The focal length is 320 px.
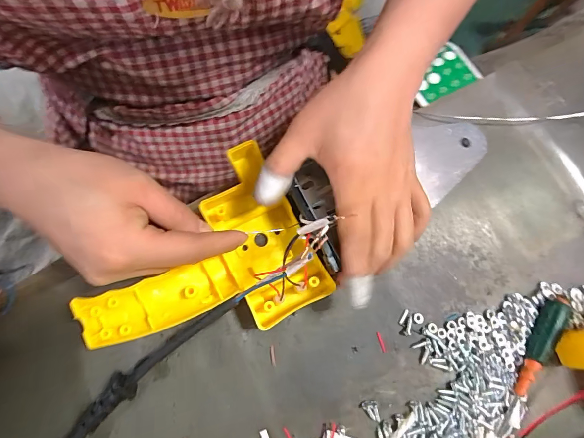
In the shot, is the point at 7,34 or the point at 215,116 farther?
the point at 215,116

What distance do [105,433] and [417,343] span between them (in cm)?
22.8

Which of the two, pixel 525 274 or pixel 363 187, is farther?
pixel 525 274

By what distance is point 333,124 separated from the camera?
0.19 metres

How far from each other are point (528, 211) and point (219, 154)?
0.28 m

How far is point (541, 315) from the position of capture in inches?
9.29

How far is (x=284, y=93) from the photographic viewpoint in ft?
1.08

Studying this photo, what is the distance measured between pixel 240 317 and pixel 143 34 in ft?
0.67

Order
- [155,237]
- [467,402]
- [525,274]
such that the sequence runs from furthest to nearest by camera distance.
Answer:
[525,274] → [467,402] → [155,237]

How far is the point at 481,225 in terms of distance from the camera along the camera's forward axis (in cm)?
25.4

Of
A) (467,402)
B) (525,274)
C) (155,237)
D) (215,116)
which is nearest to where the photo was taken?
(155,237)

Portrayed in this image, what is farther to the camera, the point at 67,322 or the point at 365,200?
the point at 67,322

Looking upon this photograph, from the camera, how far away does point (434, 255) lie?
9.78 inches

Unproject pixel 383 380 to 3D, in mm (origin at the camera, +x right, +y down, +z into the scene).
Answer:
(66, 117, 232)

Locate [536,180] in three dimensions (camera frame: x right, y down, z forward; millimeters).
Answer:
(200, -32, 263)

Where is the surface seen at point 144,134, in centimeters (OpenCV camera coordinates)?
(-14.0, -8.0, 30.3)

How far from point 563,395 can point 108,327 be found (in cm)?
31.6

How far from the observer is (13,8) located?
0.17 meters

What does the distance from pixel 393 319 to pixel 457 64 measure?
0.757 feet

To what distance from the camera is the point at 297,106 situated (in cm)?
34.4

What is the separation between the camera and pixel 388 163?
0.20m

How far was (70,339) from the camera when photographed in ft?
0.78

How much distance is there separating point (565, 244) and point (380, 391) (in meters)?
0.19
